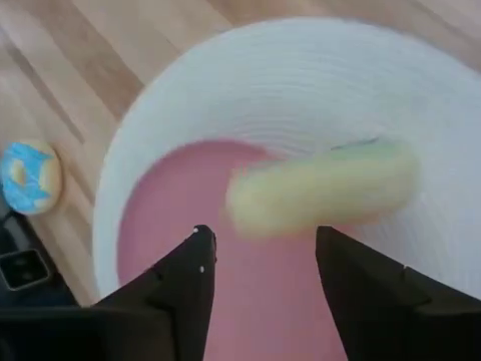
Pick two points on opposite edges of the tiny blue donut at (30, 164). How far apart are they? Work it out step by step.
Actual size ≈ 7.7 cm
Edges: (30, 140), (30, 214)
Size in the image = 214 - 140 = 74 px
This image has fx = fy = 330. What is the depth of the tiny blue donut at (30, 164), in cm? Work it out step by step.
Depth = focal length · actual size / size in the image = 330 · 7.7 / 74 = 34.3 cm
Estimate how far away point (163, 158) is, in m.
0.27
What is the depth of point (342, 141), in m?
0.21
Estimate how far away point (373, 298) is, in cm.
7.1
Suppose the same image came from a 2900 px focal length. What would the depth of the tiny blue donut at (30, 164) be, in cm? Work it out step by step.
Depth = focal length · actual size / size in the image = 2900 · 7.7 / 74 = 301.8 cm
